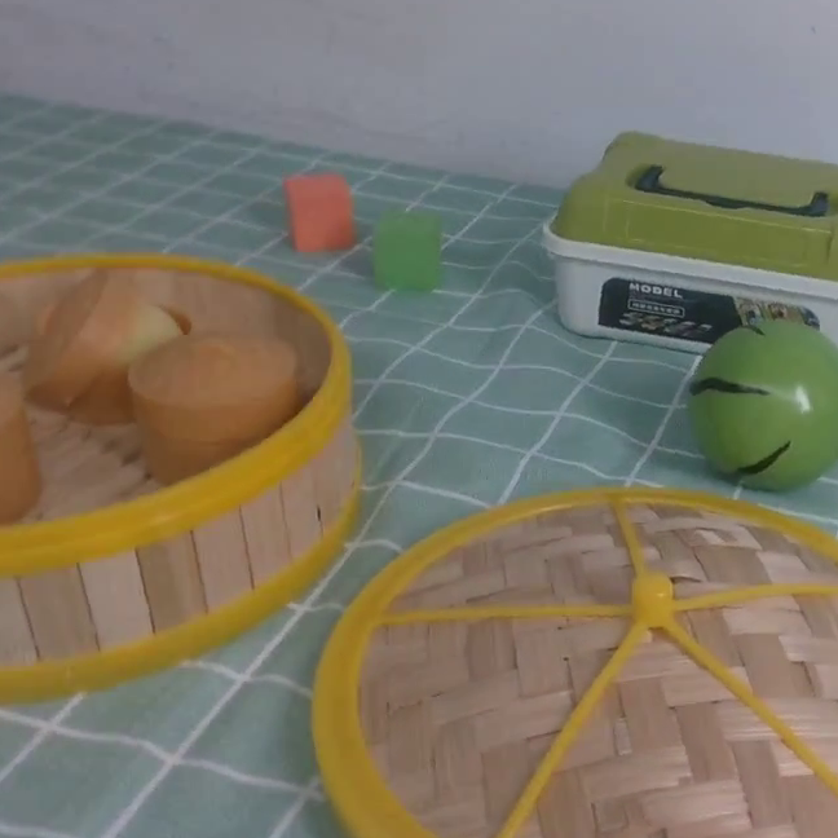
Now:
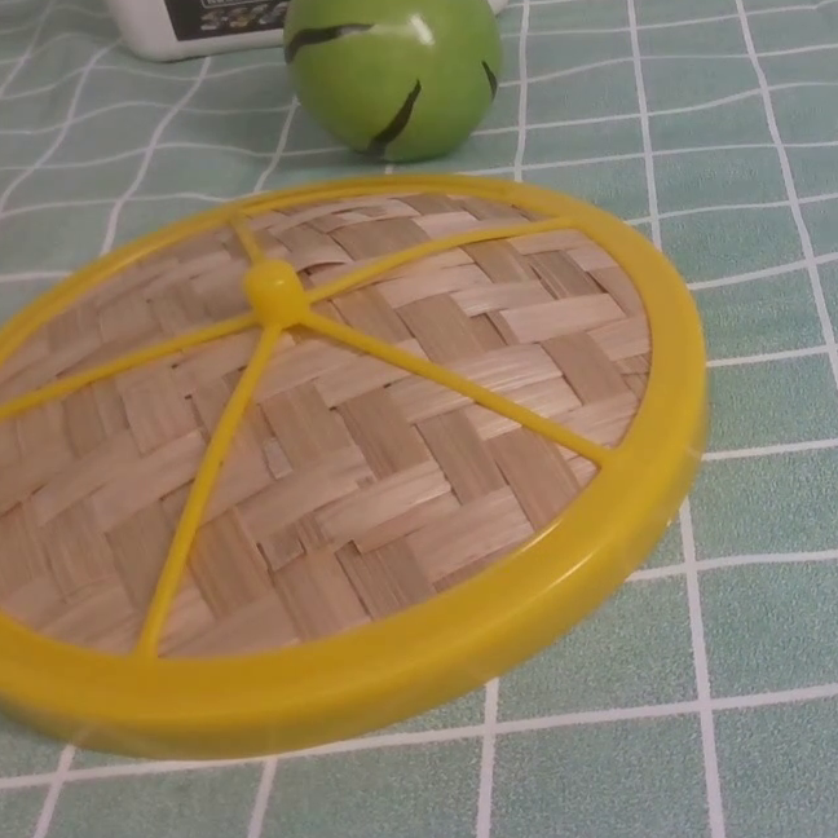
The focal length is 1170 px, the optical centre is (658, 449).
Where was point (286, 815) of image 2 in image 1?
out of view
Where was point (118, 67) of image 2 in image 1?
[547, 331]
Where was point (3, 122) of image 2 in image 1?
[449, 352]
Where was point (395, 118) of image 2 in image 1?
[761, 461]
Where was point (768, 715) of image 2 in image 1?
out of view
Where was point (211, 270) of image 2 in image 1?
[597, 551]
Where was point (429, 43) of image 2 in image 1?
[806, 411]
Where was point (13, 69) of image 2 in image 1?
[464, 307]
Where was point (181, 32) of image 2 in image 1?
[603, 320]
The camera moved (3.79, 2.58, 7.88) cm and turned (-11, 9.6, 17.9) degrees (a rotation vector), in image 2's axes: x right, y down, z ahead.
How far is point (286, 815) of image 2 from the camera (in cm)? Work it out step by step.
Same point in image 1: out of view, so can't triangulate
Estimated depth ≈ 24.8 cm
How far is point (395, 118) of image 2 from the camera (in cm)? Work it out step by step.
Same point in image 1: (761, 461)
Lens distortion: small
Corrected for the turn = (761, 461) rotated by (11, -9.6, -17.9) degrees = (530, 235)
Disparity in x = 530 - 395 = 135 px
Pixels from centre = 530 - 658 = -128 px
Depth = (focal length * move right - pixels from centre * move ahead) / disparity = (1170 * 3.79 - (-128) * 7.88) / 135 = (4434.3 - (-1008.64)) / 135 = 5442.94 / 135 = 40.3 cm
